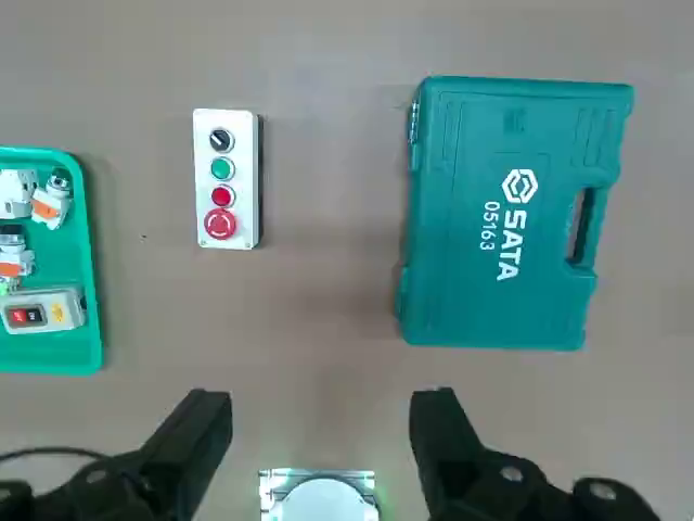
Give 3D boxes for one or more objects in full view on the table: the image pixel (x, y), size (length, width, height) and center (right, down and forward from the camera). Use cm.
- green plastic tool case: [511, 180]; [33.2, 25.5, 7.7]; [20.2, -5.5, 55.5] cm

